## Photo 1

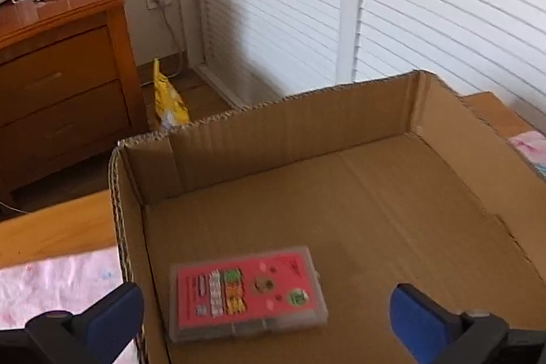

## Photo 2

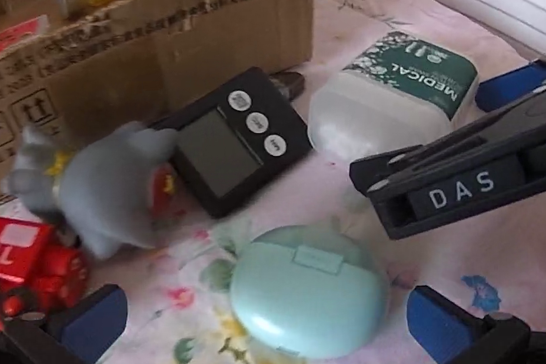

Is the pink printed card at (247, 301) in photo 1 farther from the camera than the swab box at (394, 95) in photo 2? yep
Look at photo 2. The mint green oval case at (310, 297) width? 2.3 inches
